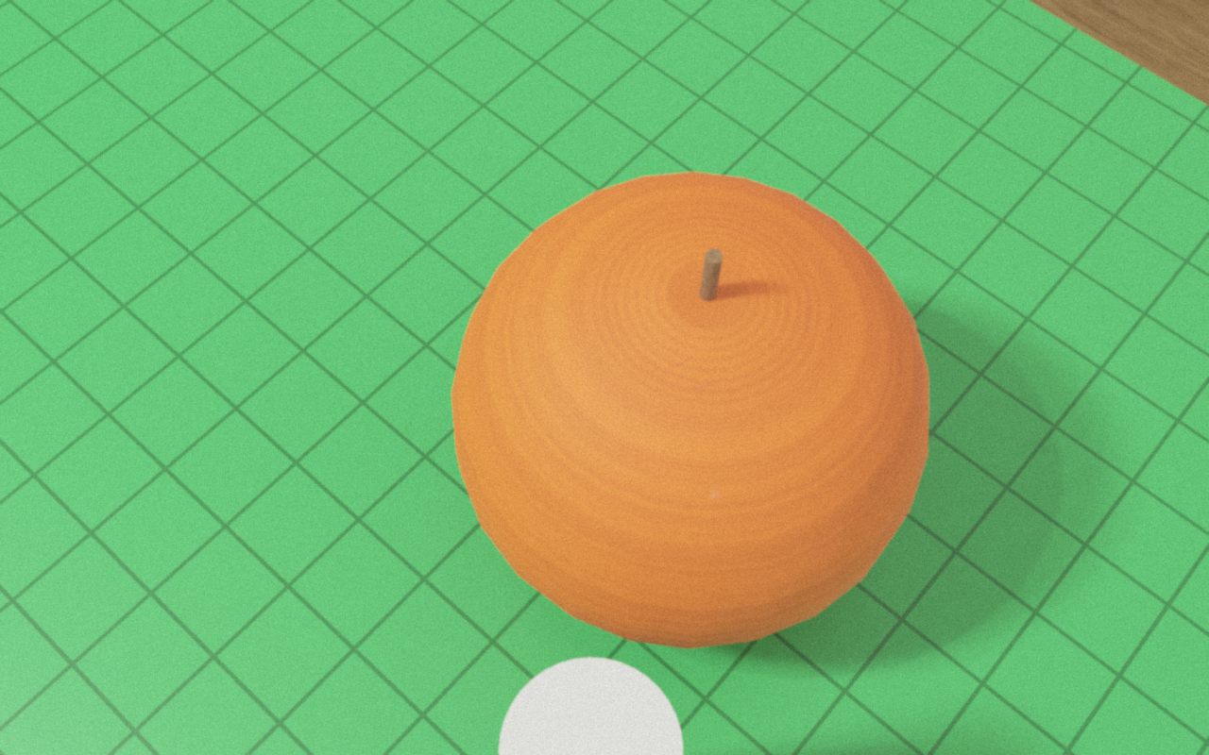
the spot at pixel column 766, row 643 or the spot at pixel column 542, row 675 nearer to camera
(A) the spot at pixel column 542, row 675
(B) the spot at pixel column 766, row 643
A
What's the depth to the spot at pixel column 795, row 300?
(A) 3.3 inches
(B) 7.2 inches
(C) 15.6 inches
B
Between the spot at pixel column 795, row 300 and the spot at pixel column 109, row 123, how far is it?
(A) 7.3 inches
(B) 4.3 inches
A
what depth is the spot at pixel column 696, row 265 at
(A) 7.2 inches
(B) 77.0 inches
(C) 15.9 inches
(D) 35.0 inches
A
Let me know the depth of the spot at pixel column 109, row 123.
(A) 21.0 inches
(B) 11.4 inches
B
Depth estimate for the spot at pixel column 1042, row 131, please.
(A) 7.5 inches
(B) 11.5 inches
B
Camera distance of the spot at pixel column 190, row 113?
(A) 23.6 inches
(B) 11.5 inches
B
